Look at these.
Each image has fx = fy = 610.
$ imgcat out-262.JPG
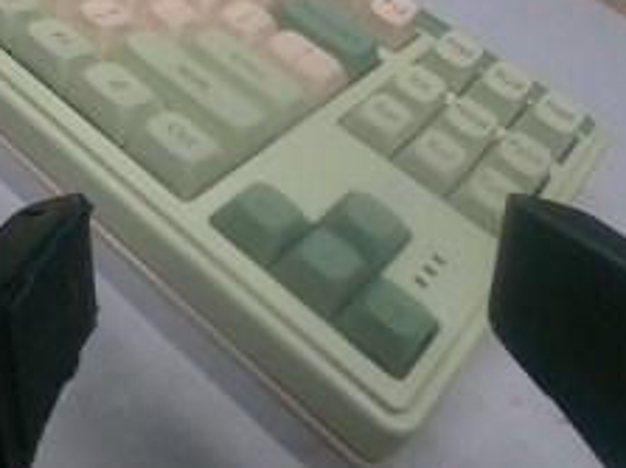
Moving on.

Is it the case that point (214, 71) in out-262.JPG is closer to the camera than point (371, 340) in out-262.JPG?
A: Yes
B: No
B
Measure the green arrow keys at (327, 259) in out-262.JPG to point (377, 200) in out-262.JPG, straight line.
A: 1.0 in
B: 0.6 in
A
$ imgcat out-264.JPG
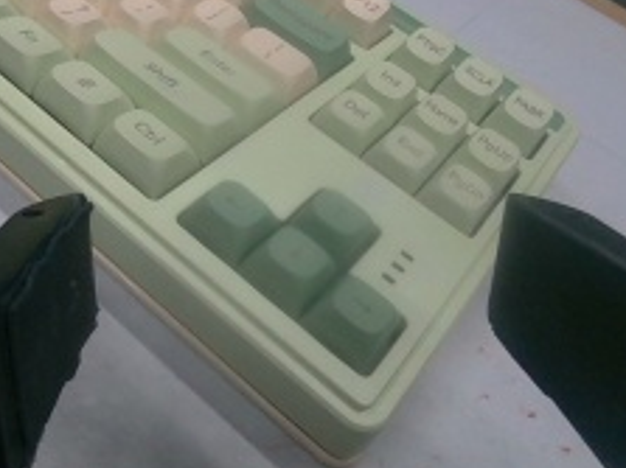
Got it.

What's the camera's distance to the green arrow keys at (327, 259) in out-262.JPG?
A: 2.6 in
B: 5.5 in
B
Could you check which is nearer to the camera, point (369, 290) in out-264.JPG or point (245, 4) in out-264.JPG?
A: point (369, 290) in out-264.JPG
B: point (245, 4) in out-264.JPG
A
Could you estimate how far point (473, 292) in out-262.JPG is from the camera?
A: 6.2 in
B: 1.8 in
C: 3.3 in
A
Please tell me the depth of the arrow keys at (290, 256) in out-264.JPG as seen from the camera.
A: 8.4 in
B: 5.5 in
B
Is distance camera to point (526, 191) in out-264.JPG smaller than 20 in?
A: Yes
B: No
A
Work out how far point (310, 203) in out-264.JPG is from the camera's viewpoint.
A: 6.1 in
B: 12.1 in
A
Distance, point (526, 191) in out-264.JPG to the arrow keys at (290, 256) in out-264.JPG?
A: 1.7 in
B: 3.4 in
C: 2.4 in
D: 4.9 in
B
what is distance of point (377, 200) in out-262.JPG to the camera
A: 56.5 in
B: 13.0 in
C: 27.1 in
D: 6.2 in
D
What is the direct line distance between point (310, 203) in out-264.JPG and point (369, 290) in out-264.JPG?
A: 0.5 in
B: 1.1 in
B
